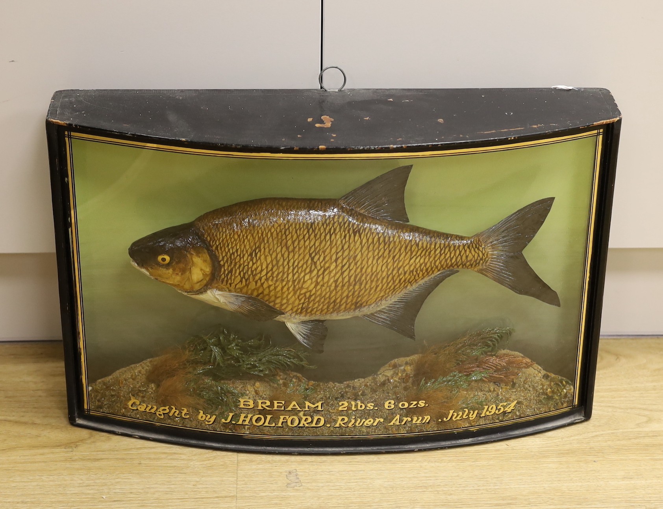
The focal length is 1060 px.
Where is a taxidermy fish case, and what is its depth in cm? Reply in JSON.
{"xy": [333, 263], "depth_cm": 100.6}
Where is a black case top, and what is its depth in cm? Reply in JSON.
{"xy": [333, 116], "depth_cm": 100.1}
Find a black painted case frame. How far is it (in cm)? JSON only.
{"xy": [373, 140], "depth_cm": 96.8}
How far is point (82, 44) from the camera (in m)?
1.078
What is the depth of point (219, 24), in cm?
107.7
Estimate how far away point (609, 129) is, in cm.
101.8
